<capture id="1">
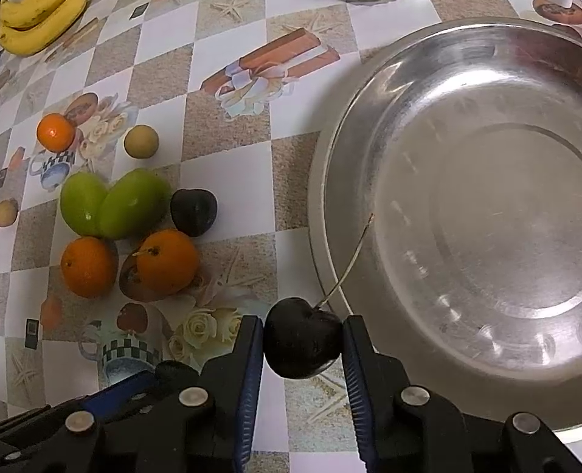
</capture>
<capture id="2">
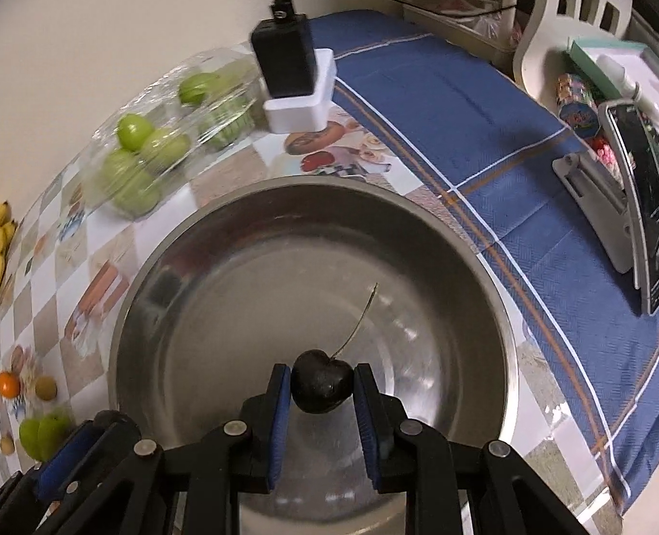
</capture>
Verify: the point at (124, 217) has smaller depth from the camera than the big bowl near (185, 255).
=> no
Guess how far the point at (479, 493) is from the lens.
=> around 5.7 centimeters
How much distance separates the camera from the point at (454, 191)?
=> around 19.1 centimeters
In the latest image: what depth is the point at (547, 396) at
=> around 13.0 centimeters
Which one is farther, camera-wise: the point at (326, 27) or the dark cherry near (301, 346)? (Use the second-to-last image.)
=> the point at (326, 27)
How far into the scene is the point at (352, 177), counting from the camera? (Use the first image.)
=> around 18.9 centimeters
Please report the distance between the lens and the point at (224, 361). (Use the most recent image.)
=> around 16.8 centimeters
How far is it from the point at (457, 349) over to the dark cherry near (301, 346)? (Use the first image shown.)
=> around 9.7 centimeters
